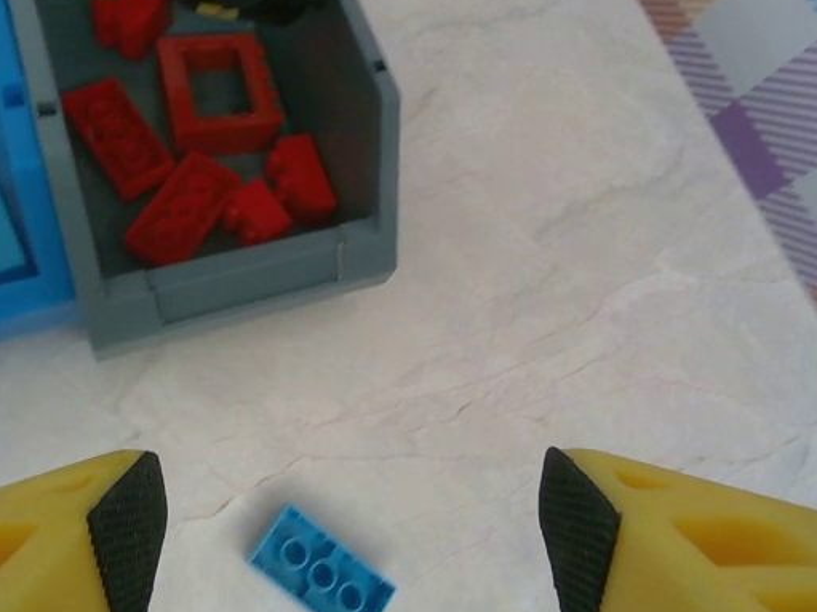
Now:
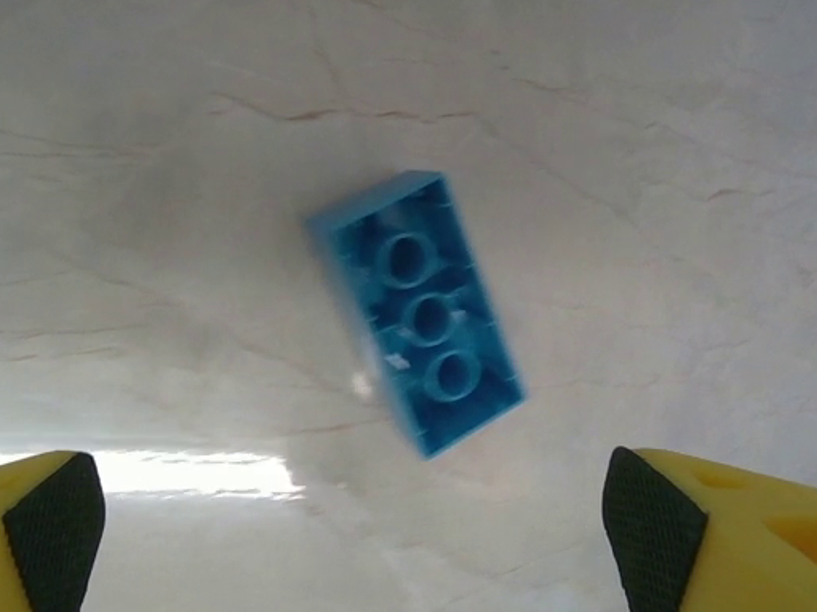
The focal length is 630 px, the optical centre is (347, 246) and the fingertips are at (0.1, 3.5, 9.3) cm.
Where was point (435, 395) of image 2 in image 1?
out of view
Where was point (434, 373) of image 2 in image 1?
[339, 601]
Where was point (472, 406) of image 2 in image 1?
[371, 608]
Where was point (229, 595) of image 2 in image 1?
out of view
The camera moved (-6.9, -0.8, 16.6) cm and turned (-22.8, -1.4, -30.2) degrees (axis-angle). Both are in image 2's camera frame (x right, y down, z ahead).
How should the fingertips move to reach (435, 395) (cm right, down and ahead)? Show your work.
In image 1: out of view, so can't triangulate
Depth by eye ≈ 15.3 cm
Right of the camera = (x - centre x) · depth / focal length = (435 - 347) · 15.3 / 630 = 2.1 cm
Down from the camera = (y - centre y) · depth / focal length = (395 - 246) · 15.3 / 630 = 3.6 cm
Offset = (right, down, depth) - fingertips = (2.1, 3.6, 15.3) - (0.1, 3.5, 9.3) = (2.0, 0.1, 6.0) cm
Between the fingers? no
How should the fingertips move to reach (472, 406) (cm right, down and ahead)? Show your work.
In image 1: (371, 608)
Lens distortion: small
Without the rotation = (371, 608) rotated by (22.8, 1.4, 30.2) degrees = (280, 306)
Parallax in x = 280 - 472 = -192 px
Pixels from centre = 280 - 347 = -67 px
Depth = (focal length · move right - pixels from centre · move ahead) / parallax = (630 · (-6.9) - (-67) · 16.6) / (-192) = (-4347 - (-1112.2)) / (-192) = -3234.8 / (-192) = 16.8 cm
Right of the camera = (x - centre x) · depth / focal length = (472 - 347) · 16.8 / 630 = 3.3 cm
Down from the camera = (y - centre y) · depth / focal length = (406 - 246) · 16.8 / 630 = 4.3 cm
Offset = (right, down, depth) - fingertips = (3.3, 4.3, 16.8) - (0.1, 3.5, 9.3) = (3.2, 0.8, 7.5) cm
Between the fingers? no
